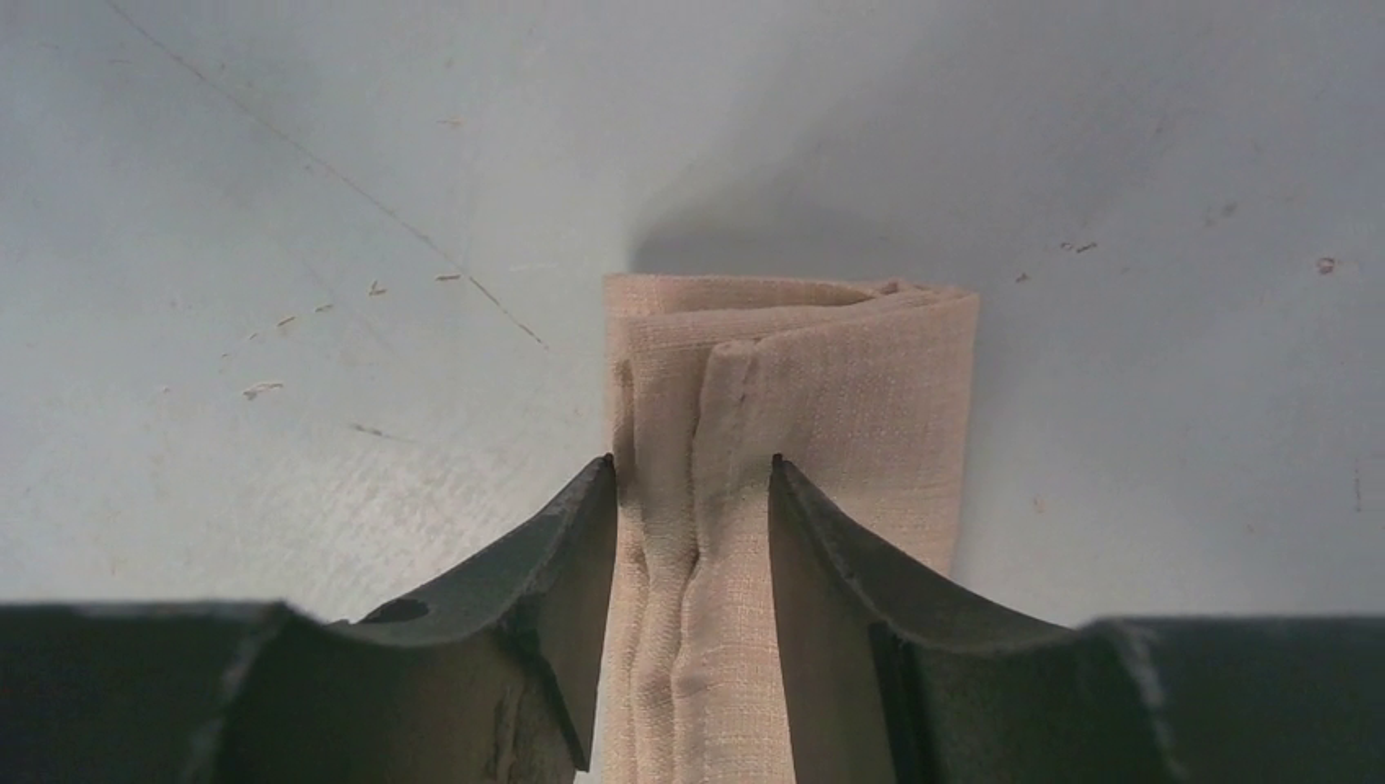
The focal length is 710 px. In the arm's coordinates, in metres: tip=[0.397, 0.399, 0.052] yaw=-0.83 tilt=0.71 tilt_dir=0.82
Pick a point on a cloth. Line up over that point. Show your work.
Cloth: at (806, 368)
Going straight down, the gripper lands at: (690, 472)
Gap right in the image ≈ 0.024 m
Gap up in the image ≈ 0.023 m
Image right, in the arm's axes = (cos(yaw), sin(yaw)) = (cos(-0.83), sin(-0.83)) = (0.675, -0.738)
Image up, in the arm's axes = (-sin(yaw), cos(yaw)) = (0.738, 0.675)
Move = gap right × image right + gap up × image up = 0.024 × (0.675, -0.738) + 0.023 × (0.738, 0.675) = (0.033, -0.002) m
New position = tip + move = (0.397, 0.399) + (0.033, -0.002) = (0.430, 0.397) m
Distance to move = √(0.033² + (-0.002)²) = 0.033 m
Lined up before moving (within 0.02 m)? 0.033 ≥ 0.02, so no
